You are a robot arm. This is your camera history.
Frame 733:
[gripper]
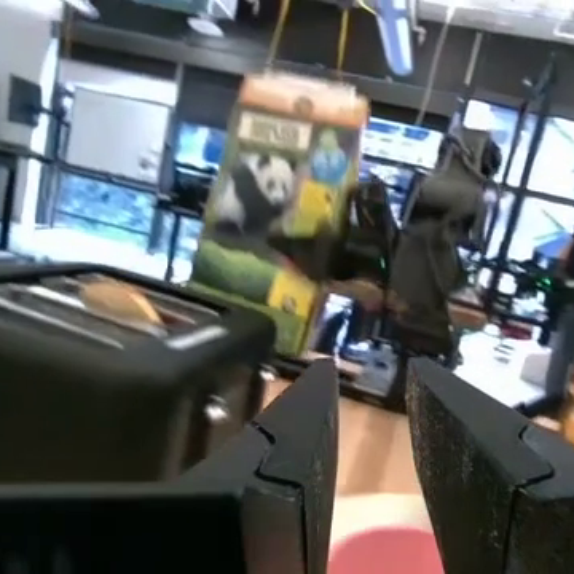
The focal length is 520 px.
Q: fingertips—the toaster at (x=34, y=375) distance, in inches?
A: around 10.0 inches
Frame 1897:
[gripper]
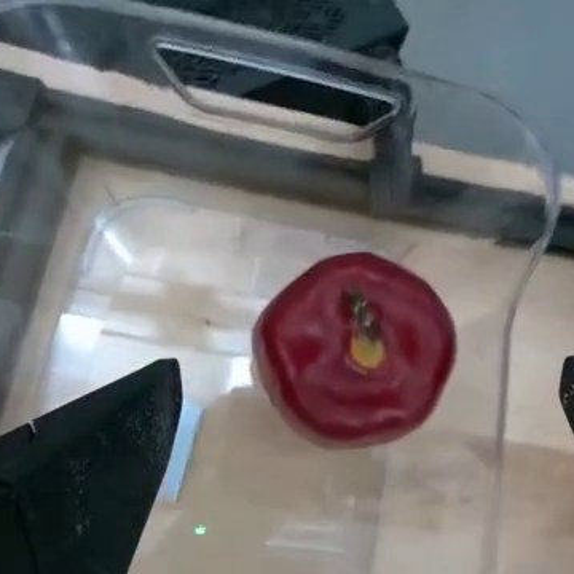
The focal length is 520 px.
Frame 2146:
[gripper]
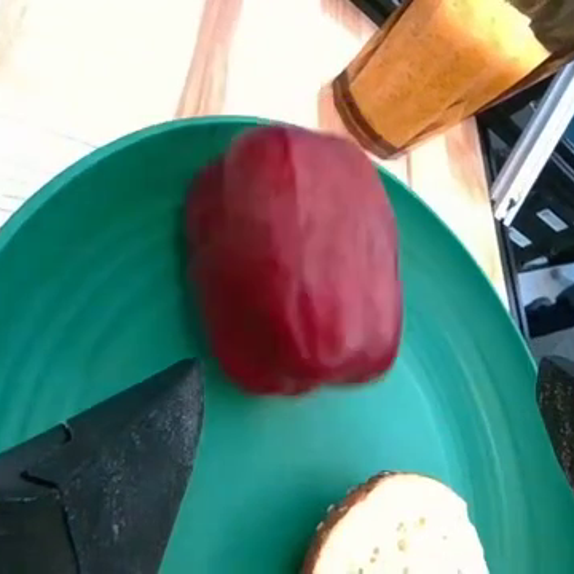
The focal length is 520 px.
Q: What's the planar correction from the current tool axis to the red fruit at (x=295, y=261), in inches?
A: left: 0.7 inches, up: 0.7 inches
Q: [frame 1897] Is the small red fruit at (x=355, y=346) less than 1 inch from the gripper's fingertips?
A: no
